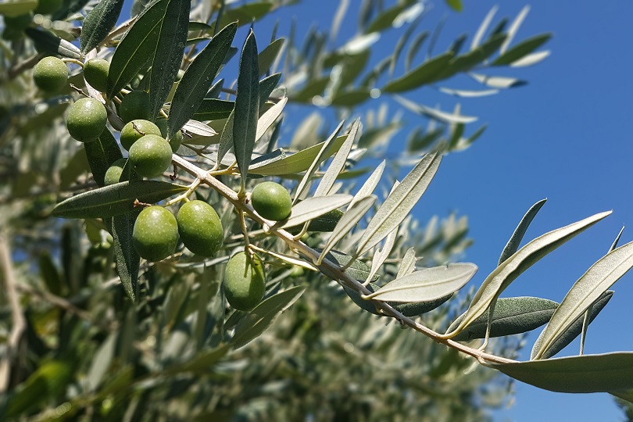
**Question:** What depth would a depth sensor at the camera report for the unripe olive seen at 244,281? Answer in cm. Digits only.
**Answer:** 28.4

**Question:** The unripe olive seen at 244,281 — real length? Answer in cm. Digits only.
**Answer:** 2.0

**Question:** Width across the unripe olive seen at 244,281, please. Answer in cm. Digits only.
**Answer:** 1.4

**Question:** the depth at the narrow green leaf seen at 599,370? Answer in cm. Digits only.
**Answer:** 26.2

